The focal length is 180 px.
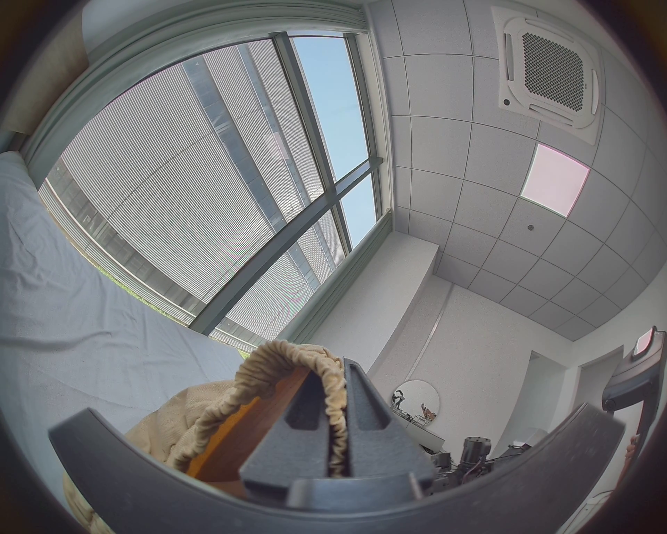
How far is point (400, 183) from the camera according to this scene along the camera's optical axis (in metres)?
2.17

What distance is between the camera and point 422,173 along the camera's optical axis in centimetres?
186.0

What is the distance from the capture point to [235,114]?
2.672 ft

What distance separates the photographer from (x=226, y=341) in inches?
50.91

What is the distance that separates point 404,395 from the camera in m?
2.00

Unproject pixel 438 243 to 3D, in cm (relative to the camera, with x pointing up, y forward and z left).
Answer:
(35.3, 247.3, -159.8)

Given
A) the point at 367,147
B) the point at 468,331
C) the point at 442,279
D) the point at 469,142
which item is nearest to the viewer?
the point at 469,142

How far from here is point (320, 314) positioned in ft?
6.63

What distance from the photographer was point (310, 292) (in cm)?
201.0

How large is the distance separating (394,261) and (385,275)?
282 millimetres

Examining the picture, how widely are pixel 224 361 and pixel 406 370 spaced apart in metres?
2.29

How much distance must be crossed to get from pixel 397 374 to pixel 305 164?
2.77 meters

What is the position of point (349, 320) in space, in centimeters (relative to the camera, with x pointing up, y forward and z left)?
(-63.9, 211.5, -19.8)

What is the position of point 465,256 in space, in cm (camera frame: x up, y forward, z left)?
(16.3, 225.8, -193.0)

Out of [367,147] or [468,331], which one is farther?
[468,331]

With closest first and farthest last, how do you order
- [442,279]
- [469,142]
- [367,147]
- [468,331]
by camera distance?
[469,142], [367,147], [468,331], [442,279]

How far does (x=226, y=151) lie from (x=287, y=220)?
0.74 meters

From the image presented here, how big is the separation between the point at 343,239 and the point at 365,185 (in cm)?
77.2

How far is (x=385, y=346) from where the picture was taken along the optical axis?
1.90 metres

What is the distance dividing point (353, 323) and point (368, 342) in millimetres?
300

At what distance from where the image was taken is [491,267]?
2.04 m

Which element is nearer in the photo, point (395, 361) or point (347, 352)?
point (347, 352)

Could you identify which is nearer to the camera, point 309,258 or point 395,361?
point 309,258
